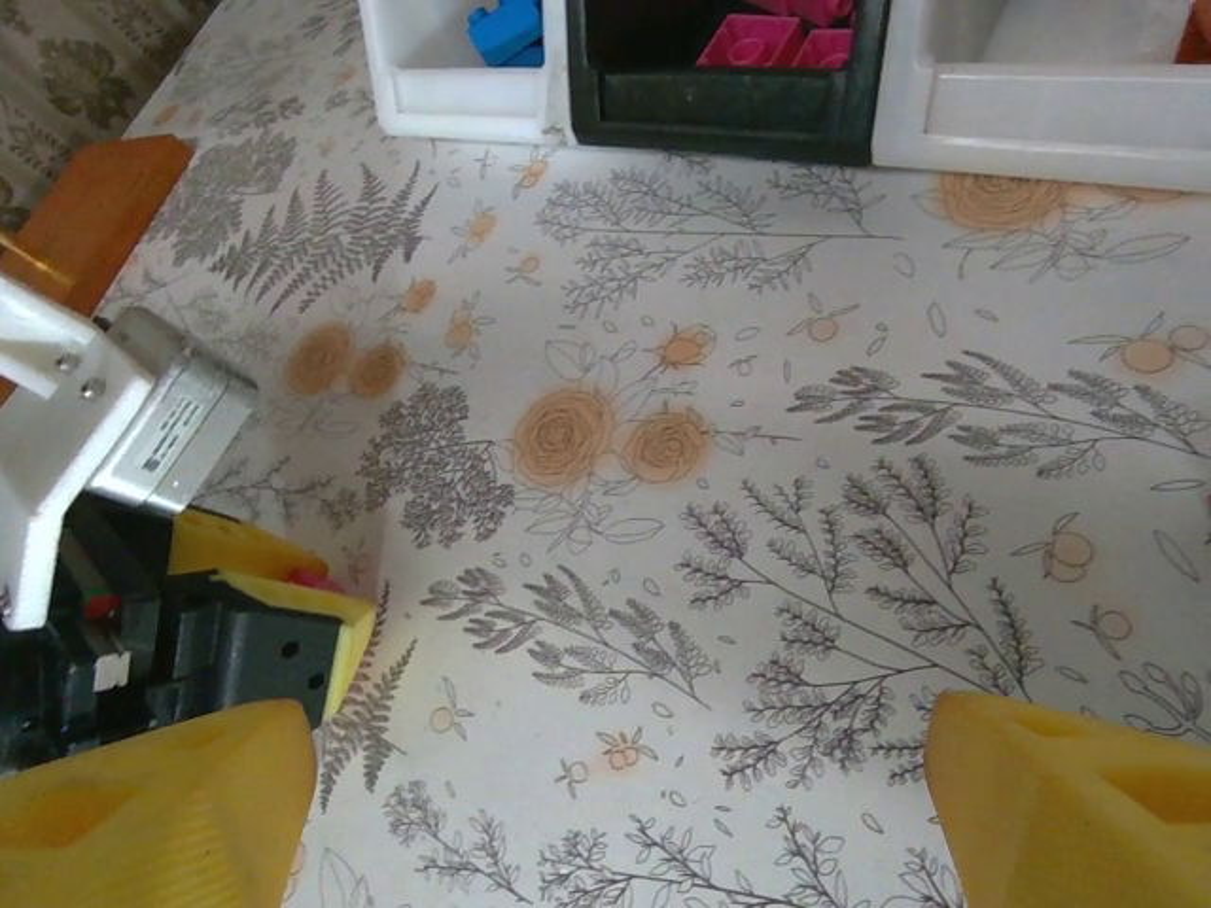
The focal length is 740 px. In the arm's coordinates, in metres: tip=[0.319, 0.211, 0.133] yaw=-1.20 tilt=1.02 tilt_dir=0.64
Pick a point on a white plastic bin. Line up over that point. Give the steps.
White plastic bin: pixel (1053, 89)
Where the gripper would land: (802, 806)
Gap right in the picture ≈ 0.102 m
Gap up in the picture ≈ 0.166 m
Picture right, in the arm's axes = (cos(yaw), sin(yaw)) = (cos(-1.20), sin(-1.20)) = (0.362, -0.932)
Picture up, in the arm's axes = (-sin(yaw), cos(yaw)) = (0.932, 0.362)
Move = gap right × picture right + gap up × picture up = 0.102 × (0.362, -0.932) + 0.166 × (0.932, 0.362) = (0.192, -0.035) m
Target = tip + move = (0.319, 0.211) + (0.192, -0.035) = (0.511, 0.176) m
Length of the move = √(0.192² + (-0.035)²) = 0.195 m
Lined up before moving (within 0.02 m)? 0.195 ≥ 0.02, so no
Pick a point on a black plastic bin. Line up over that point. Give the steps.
Black plastic bin: pixel (640, 95)
Where the gripper would land: (802, 806)
Gap right in the picture ≈ -0.015 m
Gap up in the picture ≈ 0.235 m
Picture right, in the arm's axes = (cos(yaw), sin(yaw)) = (cos(-1.20), sin(-1.20)) = (0.362, -0.932)
Picture up, in the arm's axes = (-sin(yaw), cos(yaw)) = (0.932, 0.362)
Move = gap right × picture right + gap up × picture up = -0.015 × (0.362, -0.932) + 0.235 × (0.932, 0.362) = (0.214, 0.099) m
Target = tip + move = (0.319, 0.211) + (0.214, 0.099) = (0.533, 0.310) m
Length of the move = √(0.214² + 0.099²) = 0.236 m
Lined up before moving (within 0.02 m)? 0.236 ≥ 0.02, so no
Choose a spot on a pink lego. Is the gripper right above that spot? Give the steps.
Pink lego: pixel (746, 38)
Where the gripper would land: (802, 806)
Gap right in the picture ≈ 0.025 m (measured in the arm's xy plane; from this camera angle, the point appears left of the landing spot)
Gap up in the picture ≈ 0.266 m
Picture right, in the arm's axes = (cos(yaw), sin(yaw)) = (cos(-1.20), sin(-1.20)) = (0.362, -0.932)
Picture up, in the arm's axes = (-sin(yaw), cos(yaw)) = (0.932, 0.362)
Move = gap right × picture right + gap up × picture up = 0.025 × (0.362, -0.932) + 0.266 × (0.932, 0.362) = (0.257, 0.073) m
Target = tip + move = (0.319, 0.211) + (0.257, 0.073) = (0.576, 0.284) m
Length of the move = √(0.257² + 0.073²) = 0.267 m
Lined up (within 0.02 m)? 0.267 ≥ 0.02, so no
